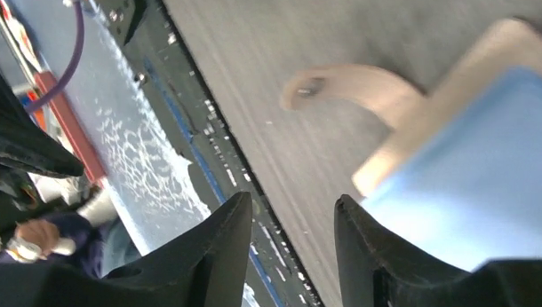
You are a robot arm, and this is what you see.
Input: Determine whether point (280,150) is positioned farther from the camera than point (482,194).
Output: Yes.
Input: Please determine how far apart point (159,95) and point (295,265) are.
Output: The distance separating point (159,95) and point (295,265) is roughly 184 mm.
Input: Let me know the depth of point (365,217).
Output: Measured from the camera, point (365,217) is 112 mm away.
